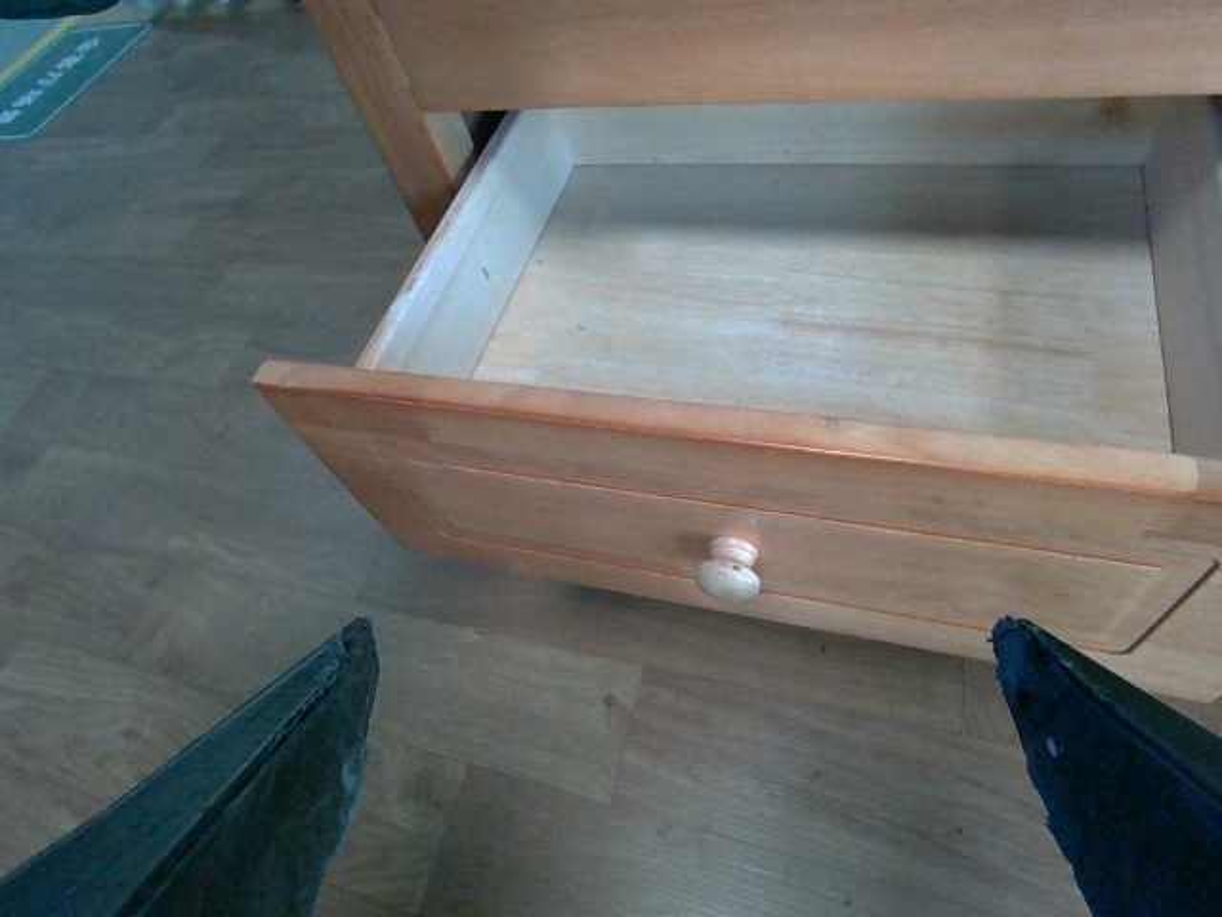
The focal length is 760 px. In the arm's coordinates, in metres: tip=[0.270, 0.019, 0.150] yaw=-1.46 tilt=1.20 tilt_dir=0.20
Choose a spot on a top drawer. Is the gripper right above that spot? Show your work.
Top drawer: pixel (575, 430)
Going straight down, the gripper lands: below the picture
Gap right in the picture ≈ -0.042 m
Gap up in the picture ≈ 0.120 m
Picture right, in the arm's axes = (cos(yaw), sin(yaw)) = (cos(-1.46), sin(-1.46)) = (0.111, -0.994)
Picture up, in the arm's axes = (-sin(yaw), cos(yaw)) = (0.994, 0.111)
Move = gap right × picture right + gap up × picture up = -0.042 × (0.111, -0.994) + 0.120 × (0.994, 0.111) = (0.115, 0.055) m
Goal = tip + move = (0.270, 0.019) + (0.115, 0.055) = (0.385, 0.074) m
Length of the move = √(0.115² + 0.055²) = 0.127 m
Lined up (within 0.02 m)? 0.127 ≥ 0.02, so no
